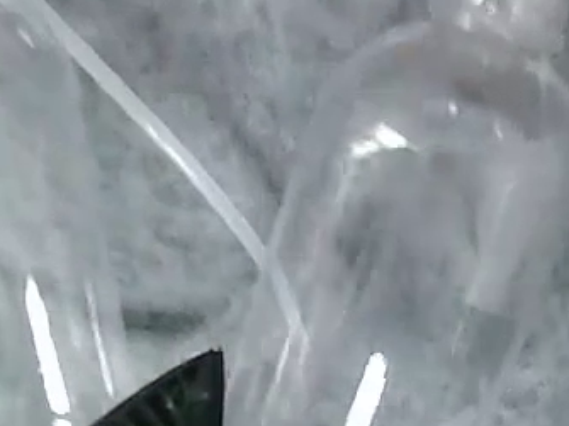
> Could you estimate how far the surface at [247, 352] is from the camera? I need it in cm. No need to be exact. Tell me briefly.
The z-distance from the camera to the surface at [247, 352] is 15 cm.
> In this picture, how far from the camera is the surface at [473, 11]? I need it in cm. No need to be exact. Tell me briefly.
The distance between the lens and the surface at [473, 11] is 13 cm.
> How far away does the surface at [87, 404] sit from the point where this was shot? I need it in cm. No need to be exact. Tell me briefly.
The estimated depth of the surface at [87, 404] from the camera is 16 cm.
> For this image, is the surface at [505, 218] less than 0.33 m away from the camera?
yes
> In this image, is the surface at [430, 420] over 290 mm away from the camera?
no
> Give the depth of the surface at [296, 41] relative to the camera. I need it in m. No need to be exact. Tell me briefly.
In camera coordinates, the surface at [296, 41] has a depth of 0.14 m.
